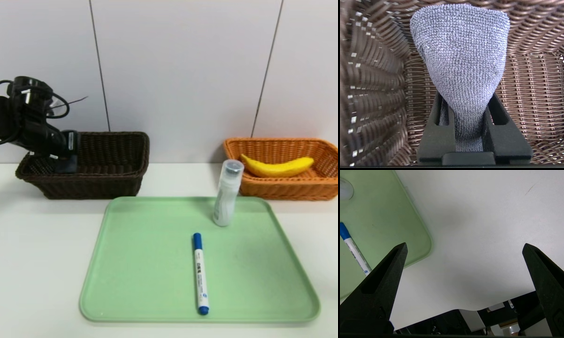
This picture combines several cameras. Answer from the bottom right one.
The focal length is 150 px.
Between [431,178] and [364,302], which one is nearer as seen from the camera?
[364,302]

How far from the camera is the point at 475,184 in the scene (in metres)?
0.28

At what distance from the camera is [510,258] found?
0.30 m

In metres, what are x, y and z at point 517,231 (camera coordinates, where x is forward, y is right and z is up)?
(0.286, 0.124, 0.043)

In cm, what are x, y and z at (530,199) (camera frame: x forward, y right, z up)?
(26.7, 13.9, 9.7)

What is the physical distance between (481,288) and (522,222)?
0.16 m

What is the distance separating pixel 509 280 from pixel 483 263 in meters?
0.06

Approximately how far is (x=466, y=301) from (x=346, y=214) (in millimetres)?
333

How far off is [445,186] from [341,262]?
0.31m

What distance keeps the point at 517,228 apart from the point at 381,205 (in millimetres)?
276

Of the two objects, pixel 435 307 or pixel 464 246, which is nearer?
pixel 464 246

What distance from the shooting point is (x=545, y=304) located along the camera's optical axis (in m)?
0.09

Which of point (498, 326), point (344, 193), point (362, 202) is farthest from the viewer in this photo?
point (498, 326)

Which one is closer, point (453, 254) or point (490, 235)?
point (490, 235)

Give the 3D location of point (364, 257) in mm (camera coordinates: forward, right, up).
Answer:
(357, -206, -9)

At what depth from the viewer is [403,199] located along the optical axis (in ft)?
1.00

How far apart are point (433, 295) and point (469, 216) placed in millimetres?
199

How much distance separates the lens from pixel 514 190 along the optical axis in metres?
0.27

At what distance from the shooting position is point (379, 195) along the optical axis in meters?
0.31

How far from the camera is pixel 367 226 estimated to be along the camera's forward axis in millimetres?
334

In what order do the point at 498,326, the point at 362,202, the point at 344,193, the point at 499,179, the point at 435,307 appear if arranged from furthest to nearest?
the point at 498,326 > the point at 435,307 > the point at 362,202 > the point at 344,193 > the point at 499,179

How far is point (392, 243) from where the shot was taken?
0.34 meters

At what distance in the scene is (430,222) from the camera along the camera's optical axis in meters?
0.31
